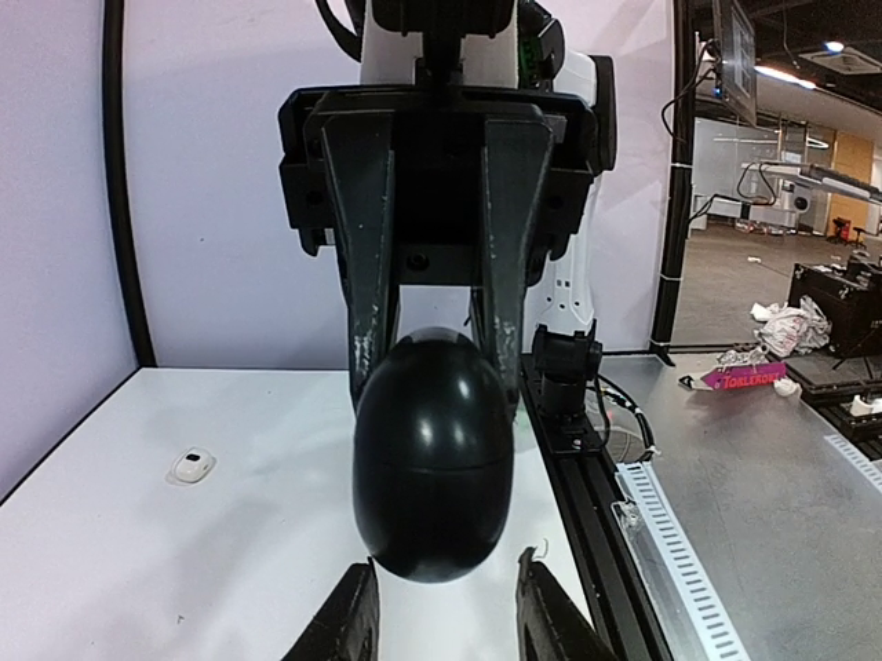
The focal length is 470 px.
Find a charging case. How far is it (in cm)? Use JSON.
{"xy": [430, 455], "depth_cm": 6.4}
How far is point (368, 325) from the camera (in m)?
0.097
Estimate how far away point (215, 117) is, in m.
0.702
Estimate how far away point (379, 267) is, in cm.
10.1
